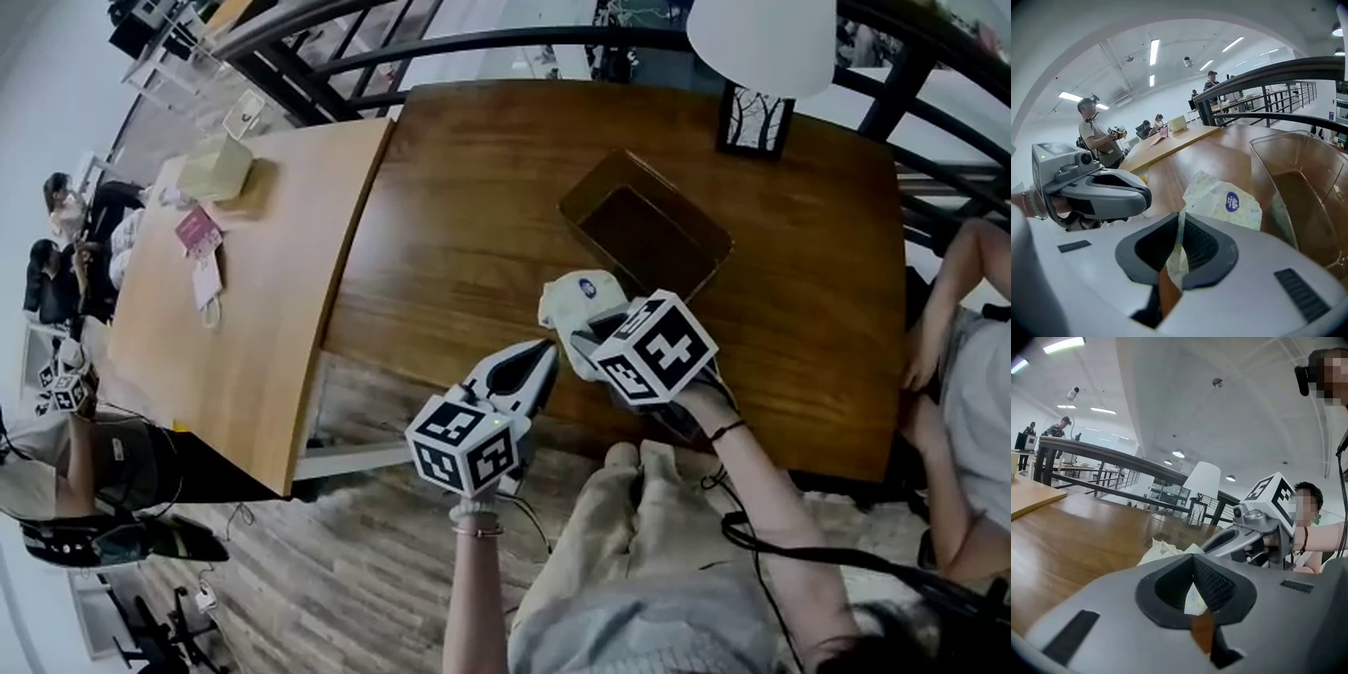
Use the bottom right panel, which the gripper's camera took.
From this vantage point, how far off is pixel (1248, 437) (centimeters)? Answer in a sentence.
The z-distance from the camera to pixel (1248, 437) is 221.4 centimeters.
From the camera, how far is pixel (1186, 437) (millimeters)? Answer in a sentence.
From the viewpoint of this photo, pixel (1186, 437) is 3593 millimeters away.
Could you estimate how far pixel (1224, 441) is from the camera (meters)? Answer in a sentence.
The distance from the camera to pixel (1224, 441) is 2.934 meters.
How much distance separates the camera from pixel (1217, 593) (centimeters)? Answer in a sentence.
Along the camera's viewing axis, pixel (1217, 593) is 6.2 centimeters out.
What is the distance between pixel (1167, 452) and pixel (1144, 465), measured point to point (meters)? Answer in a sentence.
Taking depth into account, pixel (1167, 452) and pixel (1144, 465) are 5.707 meters apart.
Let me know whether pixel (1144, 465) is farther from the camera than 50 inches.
no
